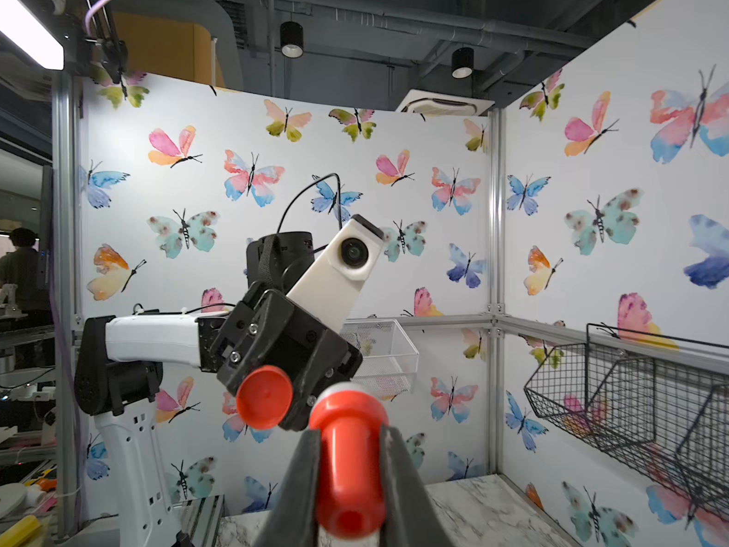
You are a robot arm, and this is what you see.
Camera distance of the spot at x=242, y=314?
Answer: 0.218 m.
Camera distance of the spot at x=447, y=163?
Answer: 0.885 m.
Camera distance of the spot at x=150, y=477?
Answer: 0.399 m.
